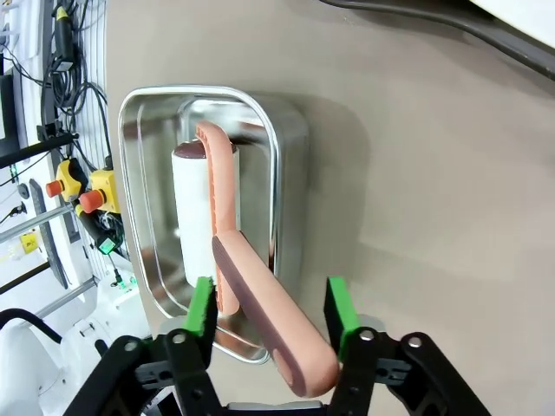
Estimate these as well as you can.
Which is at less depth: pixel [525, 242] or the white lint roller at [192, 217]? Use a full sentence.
Measured from the camera, the closer of pixel [525, 242] and the white lint roller at [192, 217] is pixel [525, 242].
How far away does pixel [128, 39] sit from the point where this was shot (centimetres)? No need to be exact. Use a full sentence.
Along the camera's viewing axis, pixel [128, 39] is 24cm out.
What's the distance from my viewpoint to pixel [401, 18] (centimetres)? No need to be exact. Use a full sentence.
Pixel [401, 18] is at a depth of 13cm.
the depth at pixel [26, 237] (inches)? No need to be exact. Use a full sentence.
In this image, the depth of pixel [26, 237] is roughly 37in.
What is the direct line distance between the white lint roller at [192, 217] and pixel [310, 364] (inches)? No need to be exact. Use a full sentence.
The white lint roller at [192, 217] and pixel [310, 364] are 5in apart.
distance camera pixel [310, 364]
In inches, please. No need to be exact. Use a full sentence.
Pixel [310, 364] lies at roughly 4in from the camera.
